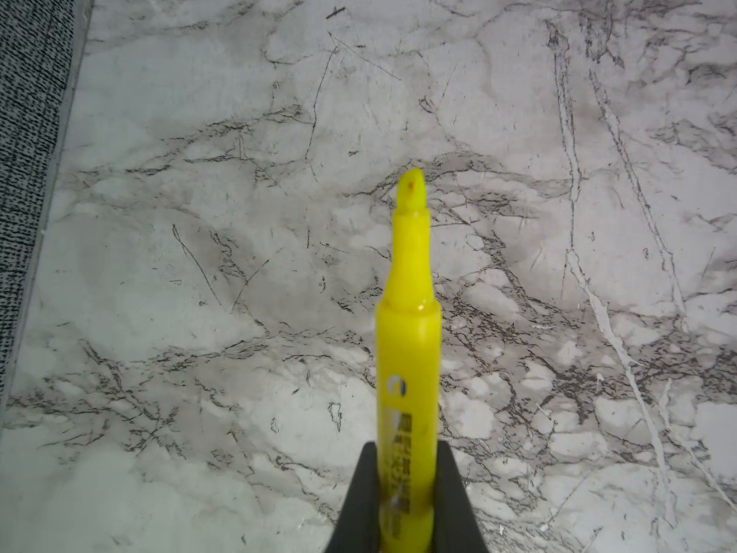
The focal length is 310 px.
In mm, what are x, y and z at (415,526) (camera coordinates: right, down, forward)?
(10, 50, 64)

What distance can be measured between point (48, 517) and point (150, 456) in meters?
0.07

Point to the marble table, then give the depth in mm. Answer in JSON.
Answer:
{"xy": [189, 287], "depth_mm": 213}

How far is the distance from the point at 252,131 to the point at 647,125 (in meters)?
0.26

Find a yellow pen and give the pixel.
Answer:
(409, 311)

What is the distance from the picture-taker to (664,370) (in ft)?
0.54

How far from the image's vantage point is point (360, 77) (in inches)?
8.51

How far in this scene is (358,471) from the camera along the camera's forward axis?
0.08m

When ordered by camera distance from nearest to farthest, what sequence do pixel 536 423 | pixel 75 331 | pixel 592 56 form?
pixel 536 423 < pixel 592 56 < pixel 75 331

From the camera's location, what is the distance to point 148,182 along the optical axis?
0.23m

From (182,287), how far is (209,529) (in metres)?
0.14

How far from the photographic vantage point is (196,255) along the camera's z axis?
215 millimetres

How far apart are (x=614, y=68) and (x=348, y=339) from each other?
0.24 metres

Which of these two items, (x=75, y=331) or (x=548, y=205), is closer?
(x=548, y=205)

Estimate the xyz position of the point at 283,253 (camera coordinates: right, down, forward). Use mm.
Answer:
(-53, -14, 207)

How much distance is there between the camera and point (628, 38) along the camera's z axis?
7.61 inches

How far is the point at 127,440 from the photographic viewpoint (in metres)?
0.20

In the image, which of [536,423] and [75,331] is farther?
[75,331]

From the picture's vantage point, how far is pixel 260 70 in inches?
8.95
